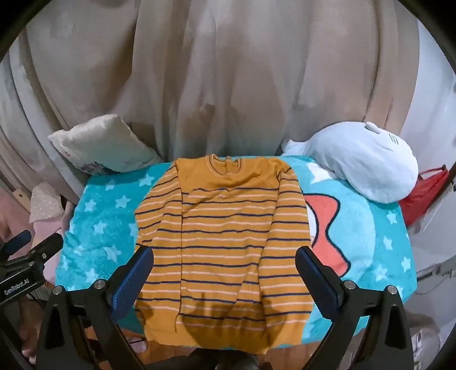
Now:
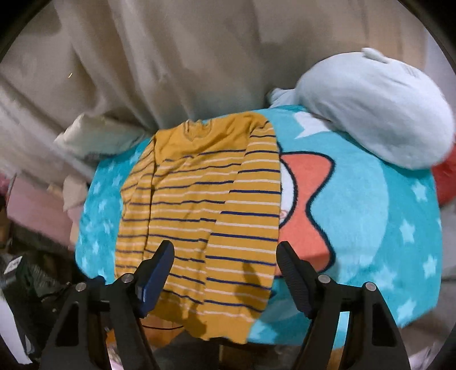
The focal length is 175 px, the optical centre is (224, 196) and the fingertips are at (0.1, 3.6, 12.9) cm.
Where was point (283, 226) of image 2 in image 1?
[313, 246]
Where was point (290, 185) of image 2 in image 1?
[313, 218]
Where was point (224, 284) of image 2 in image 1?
[281, 297]
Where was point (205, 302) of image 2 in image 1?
[264, 317]
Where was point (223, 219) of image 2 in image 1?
[272, 245]
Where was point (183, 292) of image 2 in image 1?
[240, 314]
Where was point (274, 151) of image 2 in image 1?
[300, 192]
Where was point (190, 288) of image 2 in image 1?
[247, 309]
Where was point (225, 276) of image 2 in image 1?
[280, 290]
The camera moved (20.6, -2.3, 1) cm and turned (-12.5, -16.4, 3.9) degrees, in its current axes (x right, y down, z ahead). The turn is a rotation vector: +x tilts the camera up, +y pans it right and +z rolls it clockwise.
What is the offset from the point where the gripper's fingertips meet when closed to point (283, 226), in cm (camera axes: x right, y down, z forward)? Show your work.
Same point in image 1: (313, 246)
Lens distortion: too large to triangulate
Depth by eye ≈ 28.9 cm
Right of the camera ≈ 10.2 cm
Down from the camera ≈ 5.2 cm
From the fingertips = (right, down, depth) − fingertips = (10.2, 5.2, 28.9) − (0.1, 3.6, 12.9) = (10.1, 1.6, 16.0) cm
Between the fingers? no
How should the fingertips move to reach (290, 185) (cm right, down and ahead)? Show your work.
Same point in image 1: (313, 218)
Lens distortion: too large to triangulate
Depth by eye ≈ 30.9 cm
Right of the camera ≈ 12.3 cm
Down from the camera ≈ -1.9 cm
From the fingertips = (right, down, depth) − fingertips = (12.3, -1.9, 30.9) − (0.1, 3.6, 12.9) = (12.2, -5.5, 18.0) cm
Between the fingers? no
